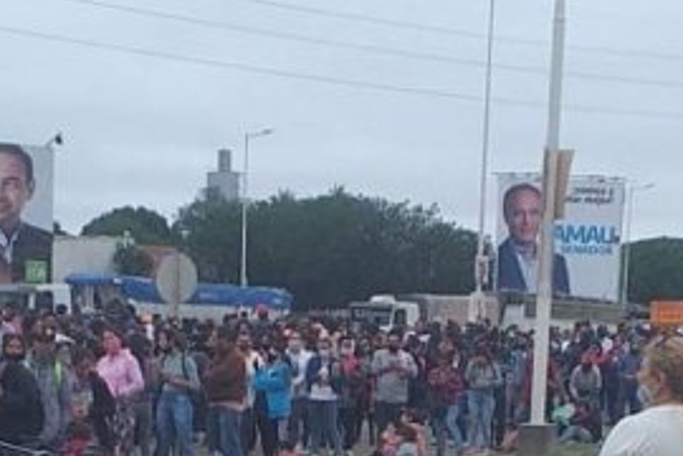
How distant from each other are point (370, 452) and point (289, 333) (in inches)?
78.6

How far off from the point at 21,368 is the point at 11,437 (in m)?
0.47

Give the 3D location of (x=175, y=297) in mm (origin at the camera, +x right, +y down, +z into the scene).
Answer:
(-2154, 905, 23548)

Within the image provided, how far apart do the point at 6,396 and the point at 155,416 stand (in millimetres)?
6808

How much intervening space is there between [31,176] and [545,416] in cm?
2934

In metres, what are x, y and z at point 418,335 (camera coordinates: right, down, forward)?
(1.17, 1.63, 27.44)

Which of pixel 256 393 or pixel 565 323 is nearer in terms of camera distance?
pixel 256 393

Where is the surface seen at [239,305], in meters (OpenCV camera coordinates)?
(-2.95, 2.22, 52.14)

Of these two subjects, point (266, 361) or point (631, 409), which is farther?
point (631, 409)

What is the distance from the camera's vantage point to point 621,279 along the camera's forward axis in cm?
6287

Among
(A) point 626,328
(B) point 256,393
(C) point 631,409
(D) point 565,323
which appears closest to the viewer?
(B) point 256,393

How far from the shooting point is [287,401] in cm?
2195

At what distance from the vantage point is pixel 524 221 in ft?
193

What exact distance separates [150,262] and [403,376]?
37.1m

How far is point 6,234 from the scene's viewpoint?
52.1m

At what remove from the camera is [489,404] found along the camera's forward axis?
1004 inches

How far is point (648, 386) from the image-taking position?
675 centimetres

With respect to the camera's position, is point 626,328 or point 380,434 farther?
point 626,328

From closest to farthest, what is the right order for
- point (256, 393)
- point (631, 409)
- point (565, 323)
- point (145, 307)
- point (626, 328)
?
point (256, 393), point (631, 409), point (626, 328), point (145, 307), point (565, 323)

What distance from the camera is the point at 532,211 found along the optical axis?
59.1m

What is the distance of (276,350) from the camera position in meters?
22.5

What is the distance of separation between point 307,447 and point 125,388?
662cm

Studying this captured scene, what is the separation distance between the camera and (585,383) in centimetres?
2821
